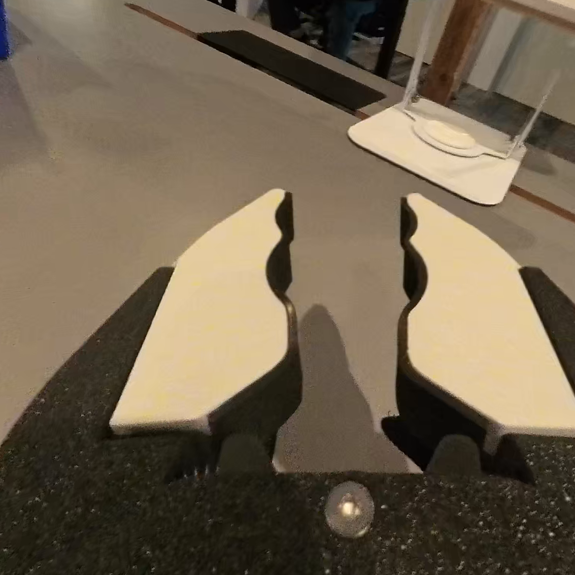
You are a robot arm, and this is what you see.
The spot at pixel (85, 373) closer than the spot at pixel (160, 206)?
yes

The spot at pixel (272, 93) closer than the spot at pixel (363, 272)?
no

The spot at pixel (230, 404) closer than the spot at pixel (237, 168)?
yes

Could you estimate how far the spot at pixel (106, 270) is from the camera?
22.8cm

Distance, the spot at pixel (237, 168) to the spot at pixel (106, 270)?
13.2cm

